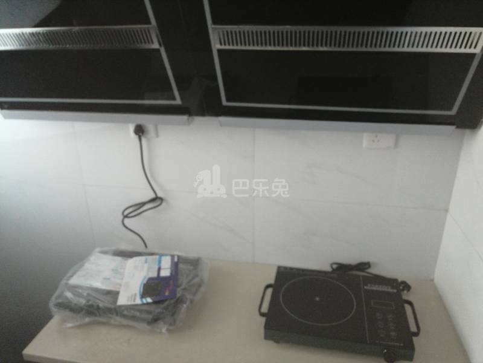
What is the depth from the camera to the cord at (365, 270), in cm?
110.9
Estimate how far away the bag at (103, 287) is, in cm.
107.1
